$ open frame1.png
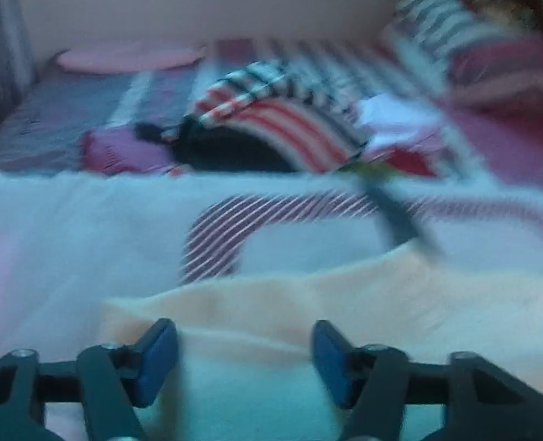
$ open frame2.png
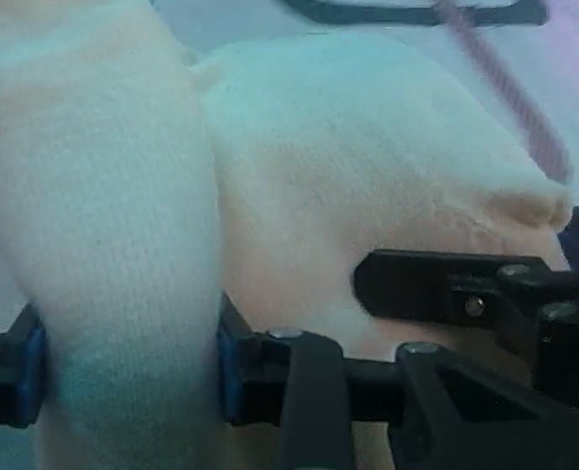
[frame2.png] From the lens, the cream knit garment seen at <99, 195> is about 13 centimeters away.
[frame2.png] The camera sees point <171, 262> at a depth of 13 centimeters.
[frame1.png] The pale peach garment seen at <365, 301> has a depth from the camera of 15 centimeters.
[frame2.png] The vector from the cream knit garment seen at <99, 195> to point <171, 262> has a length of 2 centimeters.
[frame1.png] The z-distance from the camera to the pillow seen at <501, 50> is 101 centimeters.
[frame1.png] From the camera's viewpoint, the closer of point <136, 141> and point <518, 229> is point <518, 229>.
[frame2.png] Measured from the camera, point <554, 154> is 35 centimeters away.
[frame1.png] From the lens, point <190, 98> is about 102 centimeters away.
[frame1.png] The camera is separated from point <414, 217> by 20 centimeters.
